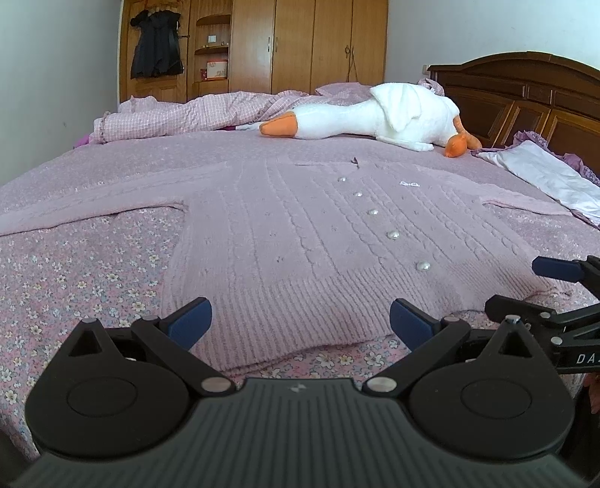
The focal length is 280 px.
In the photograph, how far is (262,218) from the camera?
0.360 m

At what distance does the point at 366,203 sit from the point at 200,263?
26.9 centimetres

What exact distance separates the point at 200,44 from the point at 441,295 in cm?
342.3

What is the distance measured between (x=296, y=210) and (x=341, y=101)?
105.7cm

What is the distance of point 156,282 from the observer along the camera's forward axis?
23.1 cm

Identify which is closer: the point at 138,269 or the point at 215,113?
the point at 138,269

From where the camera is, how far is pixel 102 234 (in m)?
0.295

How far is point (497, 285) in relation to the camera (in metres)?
0.242

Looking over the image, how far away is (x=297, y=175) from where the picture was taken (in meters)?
0.522

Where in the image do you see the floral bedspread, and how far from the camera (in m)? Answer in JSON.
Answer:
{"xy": [75, 270], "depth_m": 0.224}

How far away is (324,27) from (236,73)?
40.58 inches

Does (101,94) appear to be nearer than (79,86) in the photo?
No

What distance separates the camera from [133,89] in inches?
100.20

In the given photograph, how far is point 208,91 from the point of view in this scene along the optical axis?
2526 mm

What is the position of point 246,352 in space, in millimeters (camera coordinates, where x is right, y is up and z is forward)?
(-35, -75, 176)

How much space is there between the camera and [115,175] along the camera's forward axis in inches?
20.50

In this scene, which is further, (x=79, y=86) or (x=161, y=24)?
(x=161, y=24)

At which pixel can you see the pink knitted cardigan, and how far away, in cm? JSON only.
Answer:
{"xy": [300, 240], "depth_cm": 31.5}

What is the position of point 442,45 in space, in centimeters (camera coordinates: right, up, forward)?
(117.2, 157.9, 168.2)
